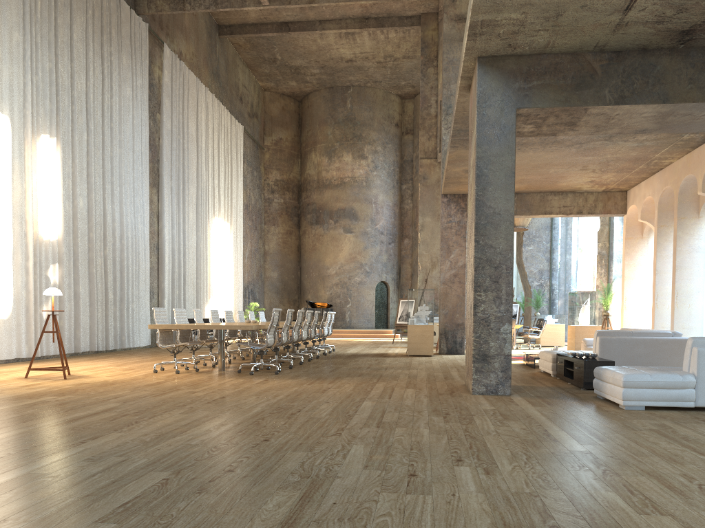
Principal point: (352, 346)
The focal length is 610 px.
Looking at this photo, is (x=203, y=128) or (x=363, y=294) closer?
(x=203, y=128)

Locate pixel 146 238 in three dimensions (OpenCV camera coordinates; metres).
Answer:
(-5.53, -2.89, 16.22)

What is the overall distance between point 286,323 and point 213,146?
13511 mm

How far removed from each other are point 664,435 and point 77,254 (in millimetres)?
12057

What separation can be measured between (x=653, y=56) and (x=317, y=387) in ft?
17.6

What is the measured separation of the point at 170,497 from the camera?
117 inches

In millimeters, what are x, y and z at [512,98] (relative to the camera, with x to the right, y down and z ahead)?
(1806, -2792, 6827)

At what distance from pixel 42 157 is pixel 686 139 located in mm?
11719

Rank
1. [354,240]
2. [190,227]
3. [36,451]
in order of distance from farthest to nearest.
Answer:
[354,240] > [190,227] > [36,451]

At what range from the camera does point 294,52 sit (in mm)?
24426

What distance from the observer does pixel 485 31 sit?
6.25 meters

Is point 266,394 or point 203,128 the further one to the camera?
point 203,128

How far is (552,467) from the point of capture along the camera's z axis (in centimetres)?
361

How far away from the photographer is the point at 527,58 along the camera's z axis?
6789 mm

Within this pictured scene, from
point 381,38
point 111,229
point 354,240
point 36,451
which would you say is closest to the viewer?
point 36,451

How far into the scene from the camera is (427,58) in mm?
21249

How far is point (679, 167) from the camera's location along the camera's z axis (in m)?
11.2

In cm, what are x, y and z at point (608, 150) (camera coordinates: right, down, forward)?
(452, -343, 1065)

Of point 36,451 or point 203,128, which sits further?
point 203,128

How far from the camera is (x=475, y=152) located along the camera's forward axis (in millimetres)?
6929

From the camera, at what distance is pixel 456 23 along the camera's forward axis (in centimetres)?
1427

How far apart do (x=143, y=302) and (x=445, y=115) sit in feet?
29.8

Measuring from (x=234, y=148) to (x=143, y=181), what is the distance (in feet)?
27.7
